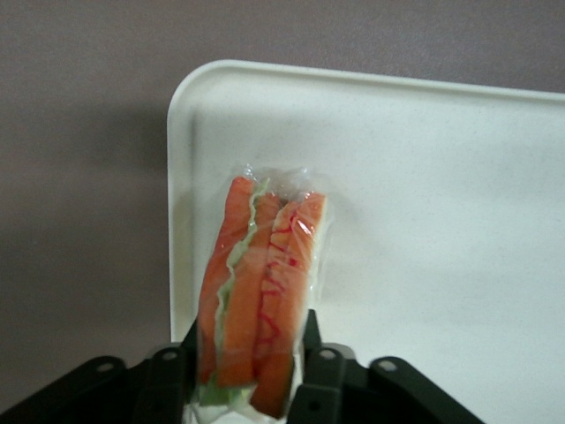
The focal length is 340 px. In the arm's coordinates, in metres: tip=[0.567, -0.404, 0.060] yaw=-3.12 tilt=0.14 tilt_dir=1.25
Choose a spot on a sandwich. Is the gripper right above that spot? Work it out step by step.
Sandwich: pixel (266, 275)
Going straight down, the gripper lands at: (259, 326)
Error right in the picture: about 0.006 m
Error up in the picture: about 0.035 m
Picture right, in the arm's axes = (cos(yaw), sin(yaw)) = (cos(-3.12), sin(-3.12)) = (-1.000, -0.022)
Picture up, in the arm's axes = (-sin(yaw), cos(yaw)) = (0.022, -1.000)
Move = error right * picture right + error up * picture up = 0.006 * (-1.000, -0.022) + 0.035 * (0.022, -1.000) = (-0.005, -0.035) m
New position = tip + move = (0.567, -0.404) + (-0.005, -0.035) = (0.562, -0.439) m
Length of the move = sqrt((-0.005)^2 + (-0.035)^2) = 0.035 m
Lined up (within 0.02 m)? 0.035 >= 0.02, so no
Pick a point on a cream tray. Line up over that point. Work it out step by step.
Cream tray: pixel (424, 177)
Going straight down, the gripper lands at: (259, 326)
Error right in the picture: about 0.089 m
Error up in the picture: about 0.061 m
Picture right, in the arm's axes = (cos(yaw), sin(yaw)) = (cos(-3.12), sin(-3.12)) = (-1.000, -0.022)
Picture up, in the arm's axes = (-sin(yaw), cos(yaw)) = (0.022, -1.000)
Move = error right * picture right + error up * picture up = 0.089 * (-1.000, -0.022) + 0.061 * (0.022, -1.000) = (-0.088, -0.063) m
New position = tip + move = (0.567, -0.404) + (-0.088, -0.063) = (0.479, -0.467) m
Length of the move = sqrt((-0.088)^2 + (-0.063)^2) = 0.108 m
Lined up before moving (within 0.02 m)? 0.108 >= 0.02, so no
